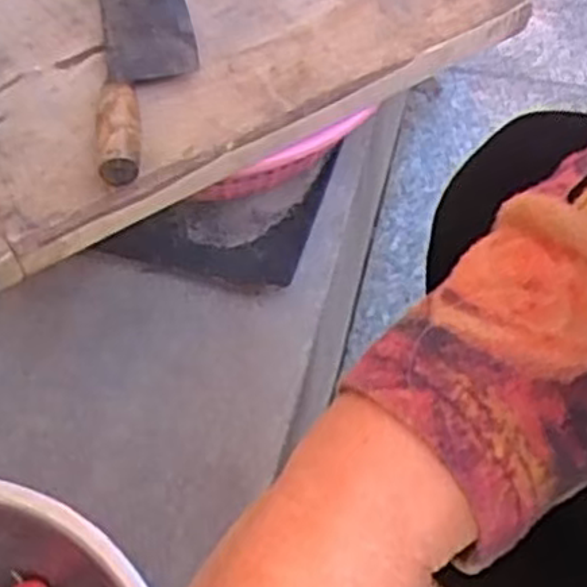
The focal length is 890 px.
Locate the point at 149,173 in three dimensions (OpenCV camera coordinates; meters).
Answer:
(-0.094, -0.078, 0.574)

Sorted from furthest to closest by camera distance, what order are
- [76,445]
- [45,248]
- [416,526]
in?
[76,445], [45,248], [416,526]

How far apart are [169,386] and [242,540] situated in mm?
403

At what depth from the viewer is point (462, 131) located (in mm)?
1065

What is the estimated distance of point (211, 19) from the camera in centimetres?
64.7

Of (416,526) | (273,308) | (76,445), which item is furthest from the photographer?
(273,308)

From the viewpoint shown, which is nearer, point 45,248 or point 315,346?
point 45,248

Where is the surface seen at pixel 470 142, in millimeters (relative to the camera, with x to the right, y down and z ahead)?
(212, -182, 1063)

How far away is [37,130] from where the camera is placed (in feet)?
1.939

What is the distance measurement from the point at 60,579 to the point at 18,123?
0.292m

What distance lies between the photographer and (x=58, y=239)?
0.550 meters

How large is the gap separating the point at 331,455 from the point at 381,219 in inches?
29.26

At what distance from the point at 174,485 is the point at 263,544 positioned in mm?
369

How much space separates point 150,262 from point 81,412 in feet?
0.424

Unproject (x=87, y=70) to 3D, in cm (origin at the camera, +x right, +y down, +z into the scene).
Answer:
(-14.7, -15.8, 62.2)

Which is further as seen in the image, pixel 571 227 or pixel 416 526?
pixel 571 227

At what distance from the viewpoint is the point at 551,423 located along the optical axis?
0.258 metres

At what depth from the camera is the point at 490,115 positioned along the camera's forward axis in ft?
3.571

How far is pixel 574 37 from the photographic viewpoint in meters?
1.164

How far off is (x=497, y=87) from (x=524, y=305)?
892 mm

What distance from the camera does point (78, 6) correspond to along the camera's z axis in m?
0.656

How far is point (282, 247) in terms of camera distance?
0.691 meters

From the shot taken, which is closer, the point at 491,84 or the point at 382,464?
the point at 382,464
